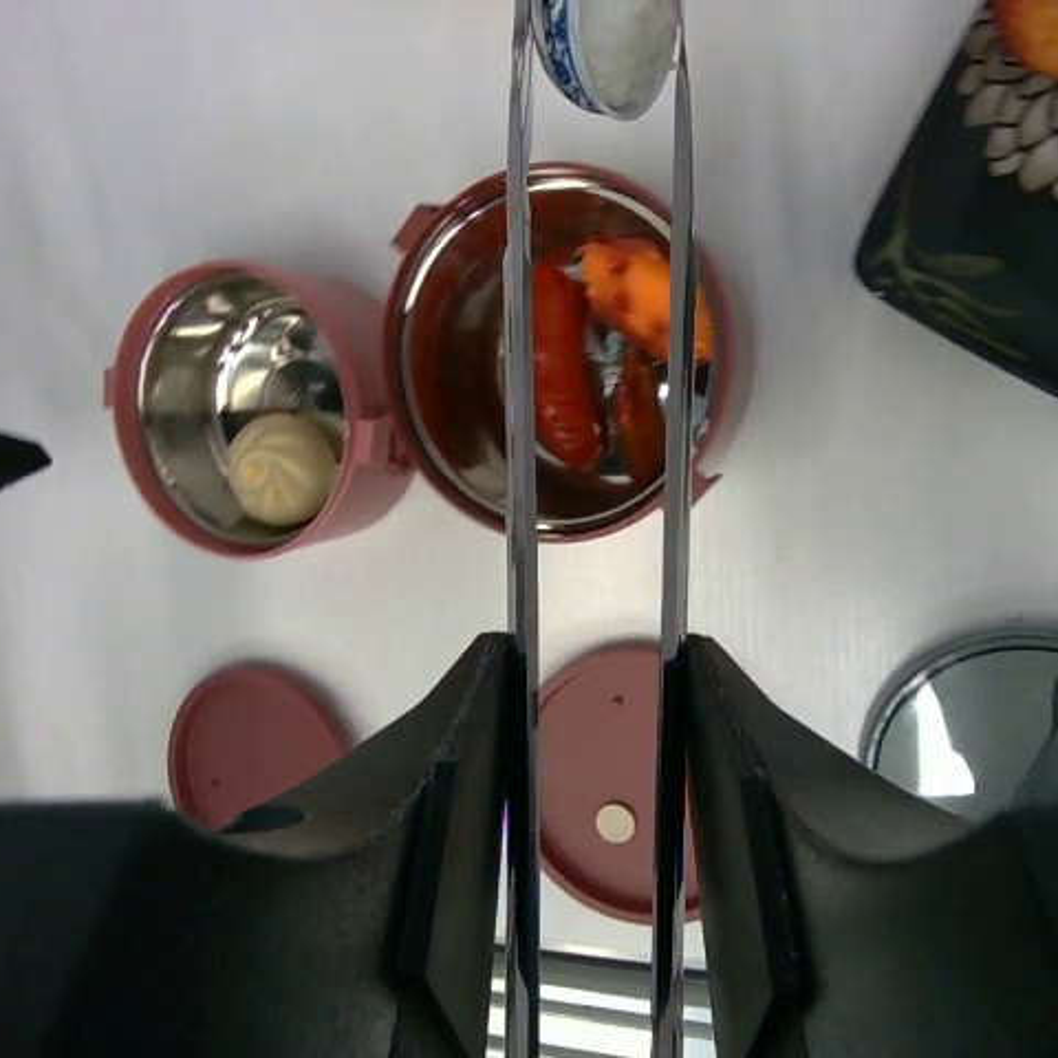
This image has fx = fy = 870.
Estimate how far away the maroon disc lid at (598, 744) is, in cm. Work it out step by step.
Physical size ≈ 13.6 cm
Edge pixels: (593, 907), (601, 652)
Apparent size = sqrt((601 - 593)^2 + (907 - 652)^2) = 255 px
Depth = focal length * physical size / apparent size = 870 * 13.6 / 255 = 46.4 cm
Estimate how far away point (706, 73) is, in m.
0.384
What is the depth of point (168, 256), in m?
0.489
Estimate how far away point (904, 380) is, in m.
0.381
